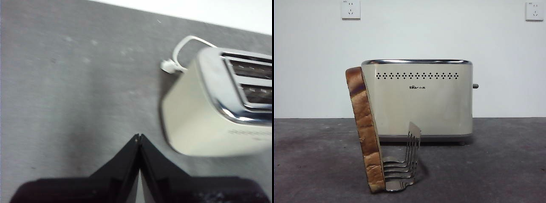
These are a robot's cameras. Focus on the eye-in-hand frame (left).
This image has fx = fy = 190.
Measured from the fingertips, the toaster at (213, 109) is 188mm away.
